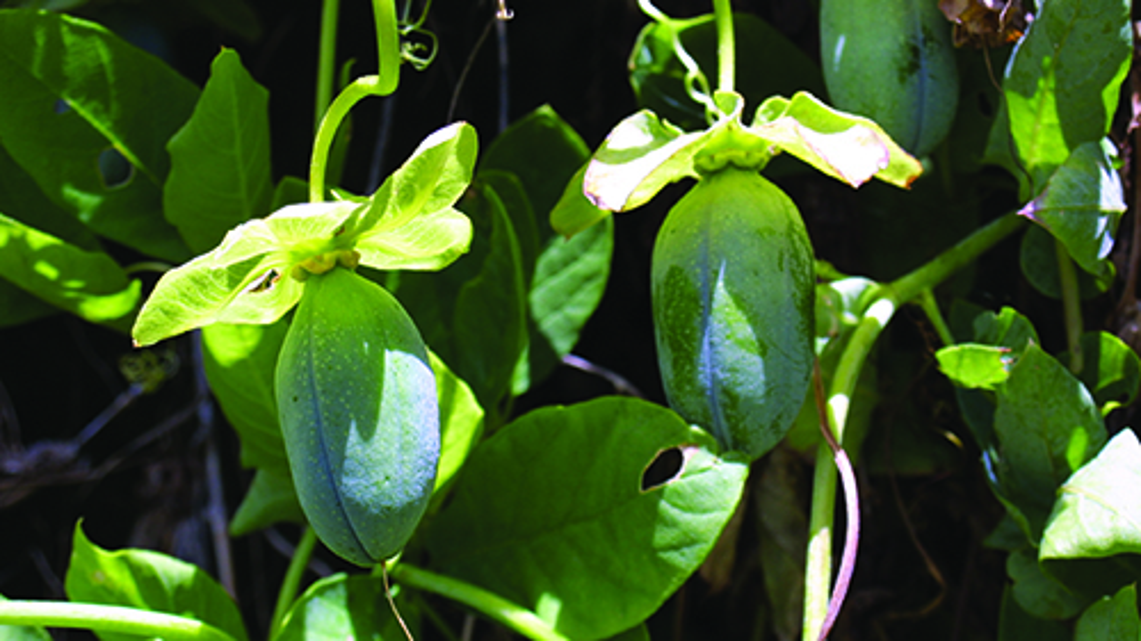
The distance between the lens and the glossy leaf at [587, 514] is 34.9 cm.
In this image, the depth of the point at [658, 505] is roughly 33.5 cm.
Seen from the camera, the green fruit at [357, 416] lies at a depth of 29.5 cm.
